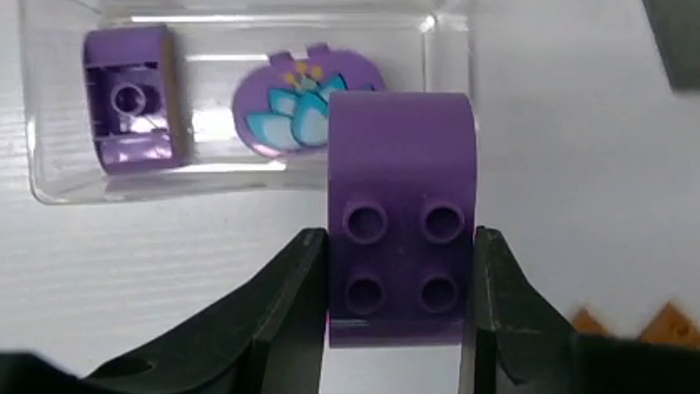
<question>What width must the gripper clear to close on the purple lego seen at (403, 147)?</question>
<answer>2.9 cm</answer>
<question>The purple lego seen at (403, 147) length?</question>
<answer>5.3 cm</answer>
